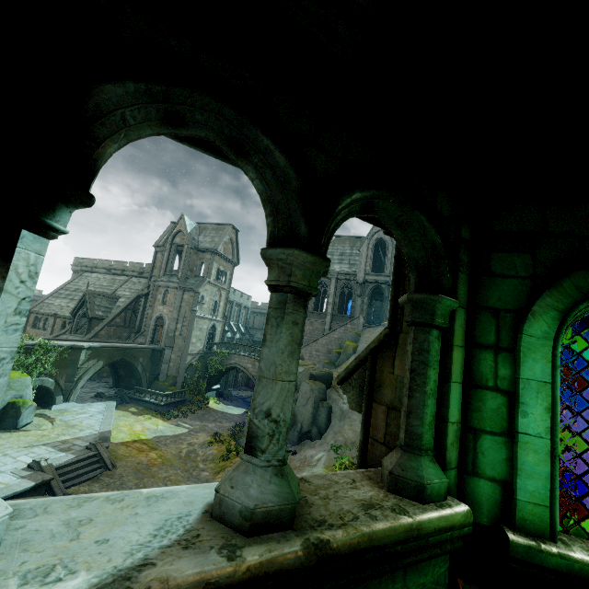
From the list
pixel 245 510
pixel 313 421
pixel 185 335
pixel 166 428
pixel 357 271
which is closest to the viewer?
pixel 245 510

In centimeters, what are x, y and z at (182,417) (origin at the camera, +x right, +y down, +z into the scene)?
(-1109, 1218, 2920)

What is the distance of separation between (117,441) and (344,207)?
25.1 m

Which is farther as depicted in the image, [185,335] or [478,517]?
[185,335]

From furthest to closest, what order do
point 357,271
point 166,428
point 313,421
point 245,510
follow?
point 357,271
point 166,428
point 313,421
point 245,510

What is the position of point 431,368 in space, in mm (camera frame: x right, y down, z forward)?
(1097, 595, 2363)

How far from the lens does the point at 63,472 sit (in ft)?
48.3

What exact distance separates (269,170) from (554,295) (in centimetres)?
251

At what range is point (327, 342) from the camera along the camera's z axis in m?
34.5

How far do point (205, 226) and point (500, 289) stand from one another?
4232cm

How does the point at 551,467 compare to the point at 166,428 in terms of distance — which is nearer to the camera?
the point at 551,467

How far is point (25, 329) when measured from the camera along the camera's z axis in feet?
128

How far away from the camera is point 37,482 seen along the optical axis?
13.1 m

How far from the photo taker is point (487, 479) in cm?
233

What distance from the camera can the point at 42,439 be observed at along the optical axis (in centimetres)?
1744

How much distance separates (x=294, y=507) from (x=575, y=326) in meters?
11.1

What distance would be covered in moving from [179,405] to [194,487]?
33936 millimetres

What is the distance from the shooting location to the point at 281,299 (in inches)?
70.4

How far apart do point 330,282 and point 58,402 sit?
96.4 feet

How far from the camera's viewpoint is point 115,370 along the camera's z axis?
105ft

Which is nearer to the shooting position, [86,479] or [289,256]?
[289,256]

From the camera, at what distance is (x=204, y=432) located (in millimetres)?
26906

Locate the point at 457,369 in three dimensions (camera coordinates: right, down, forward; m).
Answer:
(1.38, 0.63, 2.48)
